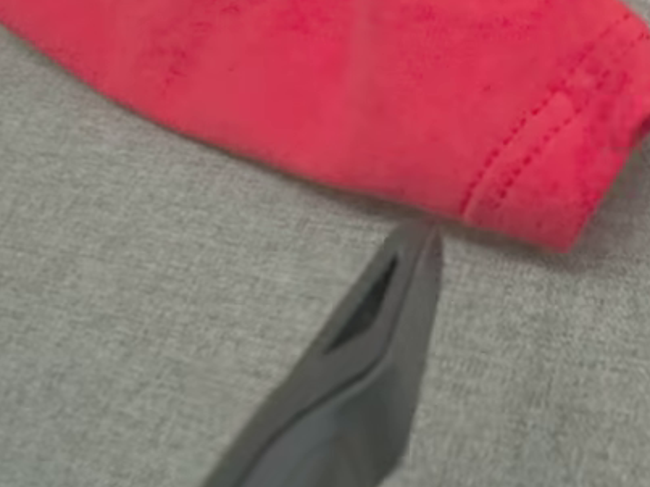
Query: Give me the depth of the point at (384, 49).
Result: 13.6 centimeters.
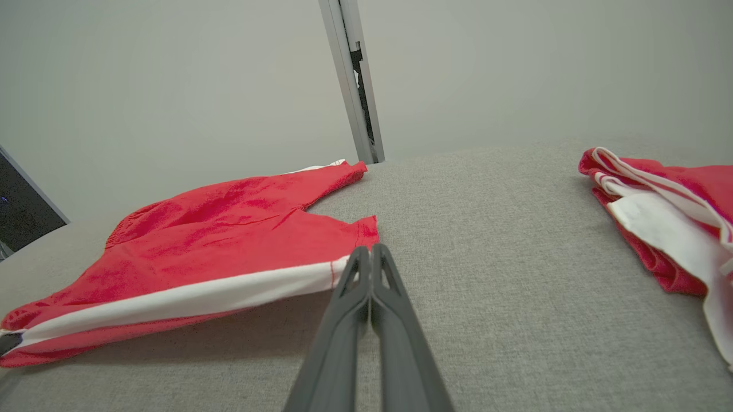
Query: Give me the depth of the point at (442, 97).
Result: 61.6 centimeters.
